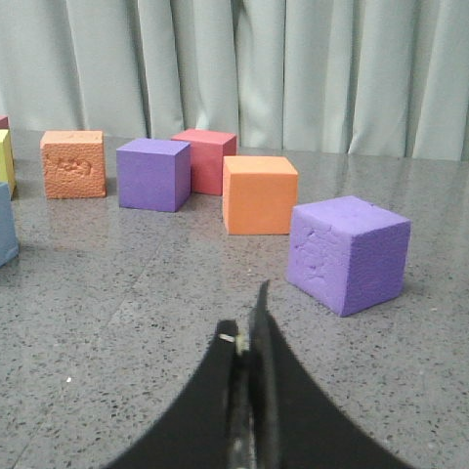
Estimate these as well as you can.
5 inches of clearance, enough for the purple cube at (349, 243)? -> Yes.
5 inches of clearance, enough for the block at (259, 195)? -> Yes.
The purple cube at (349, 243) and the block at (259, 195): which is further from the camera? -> The block.
